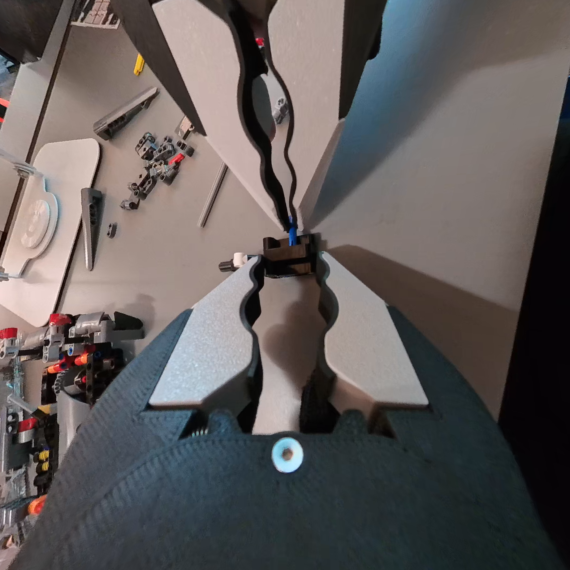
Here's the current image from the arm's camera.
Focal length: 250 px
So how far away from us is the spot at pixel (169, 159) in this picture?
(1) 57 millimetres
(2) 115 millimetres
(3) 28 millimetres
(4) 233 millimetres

4

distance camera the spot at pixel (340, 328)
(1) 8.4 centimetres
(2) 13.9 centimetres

1

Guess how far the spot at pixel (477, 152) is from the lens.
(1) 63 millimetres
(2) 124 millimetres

2

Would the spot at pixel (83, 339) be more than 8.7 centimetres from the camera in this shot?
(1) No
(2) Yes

2

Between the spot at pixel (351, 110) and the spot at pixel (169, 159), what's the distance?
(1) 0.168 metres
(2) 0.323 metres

1

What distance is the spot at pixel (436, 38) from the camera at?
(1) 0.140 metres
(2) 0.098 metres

1

